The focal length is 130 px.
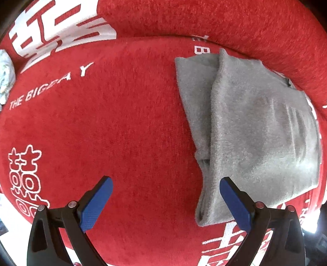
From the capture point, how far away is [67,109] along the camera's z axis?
15.2cm

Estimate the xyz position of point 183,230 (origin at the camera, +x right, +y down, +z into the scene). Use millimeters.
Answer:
(26, 127, 131)

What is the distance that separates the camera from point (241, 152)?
13.8 cm

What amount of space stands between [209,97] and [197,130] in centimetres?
5.0

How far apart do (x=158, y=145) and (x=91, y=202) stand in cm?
10.1

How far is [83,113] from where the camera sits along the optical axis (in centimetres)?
15.4

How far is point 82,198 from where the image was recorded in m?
0.067

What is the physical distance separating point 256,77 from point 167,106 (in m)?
0.187

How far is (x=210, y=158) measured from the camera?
0.435ft

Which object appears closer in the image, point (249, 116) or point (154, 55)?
point (249, 116)

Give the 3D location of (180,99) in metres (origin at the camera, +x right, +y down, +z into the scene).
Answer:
(0.022, -0.044, 0.166)

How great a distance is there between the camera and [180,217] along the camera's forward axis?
0.443ft

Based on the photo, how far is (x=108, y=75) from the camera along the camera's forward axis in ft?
0.550

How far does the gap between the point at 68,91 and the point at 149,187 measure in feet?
0.621

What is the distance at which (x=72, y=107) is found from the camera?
0.503ft

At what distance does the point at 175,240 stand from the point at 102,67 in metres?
0.280

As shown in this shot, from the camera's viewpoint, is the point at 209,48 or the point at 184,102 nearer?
the point at 184,102

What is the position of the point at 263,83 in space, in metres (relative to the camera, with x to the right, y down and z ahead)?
(0.190, -0.097, 0.178)

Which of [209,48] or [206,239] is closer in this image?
[206,239]

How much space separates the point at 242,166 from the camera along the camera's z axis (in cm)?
13.7

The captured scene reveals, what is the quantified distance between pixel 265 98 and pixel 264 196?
0.163m
